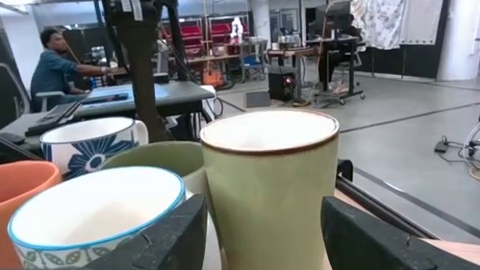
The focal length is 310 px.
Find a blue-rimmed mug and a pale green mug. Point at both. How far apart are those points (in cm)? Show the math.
Blue-rimmed mug: pixel (72, 224), depth ~ 15.5 cm
Pale green mug: pixel (258, 168), depth ~ 17.4 cm
Gap across the image ~ 9.8 cm
Depth gap = 17.4 - 15.5 = 1.9 cm
Total distance = sqrt(gap across the image**2 + depth gap**2) = sqrt(9.8**2 + 1.9**2) = 10.0 cm
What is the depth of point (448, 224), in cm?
170.4
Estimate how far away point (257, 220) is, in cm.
19.4
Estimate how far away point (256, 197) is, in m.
0.185
